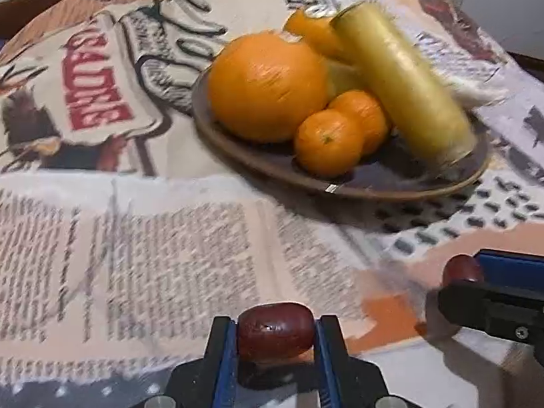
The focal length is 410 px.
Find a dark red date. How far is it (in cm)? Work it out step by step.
Position in the image: (271, 332)
Endpoints: (274, 303), (277, 360)
Apparent size = sqrt((277 - 274)^2 + (360 - 303)^2) = 57 px
Physical size ≈ 1.7 cm
Depth = focal length * physical size / apparent size = 410 * 1.7 / 57 = 12.2 cm
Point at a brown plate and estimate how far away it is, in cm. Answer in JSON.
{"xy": [390, 176], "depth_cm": 22.0}
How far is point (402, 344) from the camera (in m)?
0.161
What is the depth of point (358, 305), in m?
0.173
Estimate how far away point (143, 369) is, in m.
0.132
